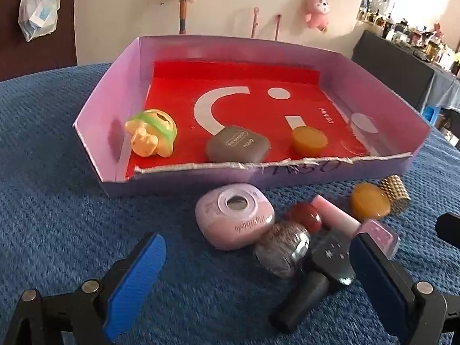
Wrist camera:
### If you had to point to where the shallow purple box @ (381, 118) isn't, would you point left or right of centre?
left

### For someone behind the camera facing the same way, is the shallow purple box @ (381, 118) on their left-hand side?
no

